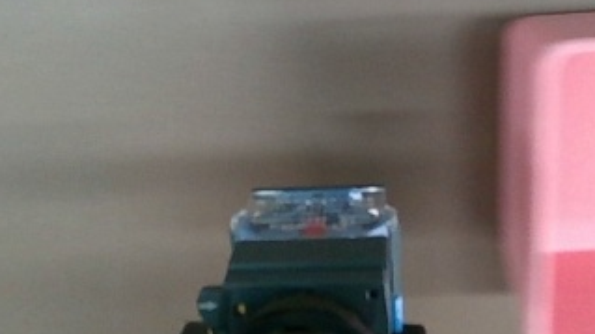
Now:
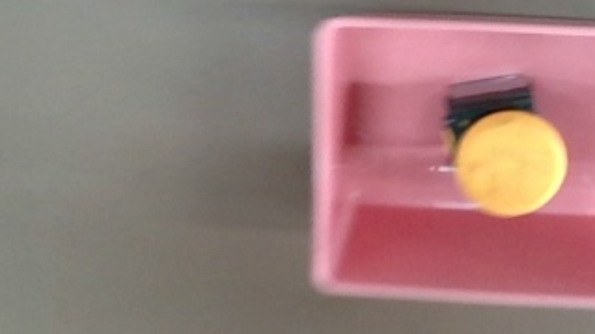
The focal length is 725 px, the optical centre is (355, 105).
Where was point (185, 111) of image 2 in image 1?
[292, 167]
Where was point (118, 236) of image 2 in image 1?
hidden
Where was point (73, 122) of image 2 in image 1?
[145, 197]
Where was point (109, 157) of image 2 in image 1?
[195, 236]
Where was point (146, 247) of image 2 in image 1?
out of view
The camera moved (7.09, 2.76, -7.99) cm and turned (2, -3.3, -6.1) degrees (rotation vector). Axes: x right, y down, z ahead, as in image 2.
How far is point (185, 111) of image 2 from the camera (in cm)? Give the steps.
In image 1: (292, 167)
Lens distortion: small
Corrected for the turn = (292, 167) rotated by (-2, 3.3, 6.1) degrees = (326, 187)
Parallax in x = 326 − 185 = 141 px
Pixels from centre = 326 − 355 = -29 px
Depth = (focal length × move right − pixels from centre × move ahead) / parallax = (725 × 7.09 − (-29) × (-7.99)) / 141 = (5140.25 − 231.71) / 141 = 4908.54 / 141 = 34.8 cm
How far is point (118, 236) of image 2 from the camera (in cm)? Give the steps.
In image 1: hidden, so can't triangulate
Depth by eye ≈ 36.5 cm
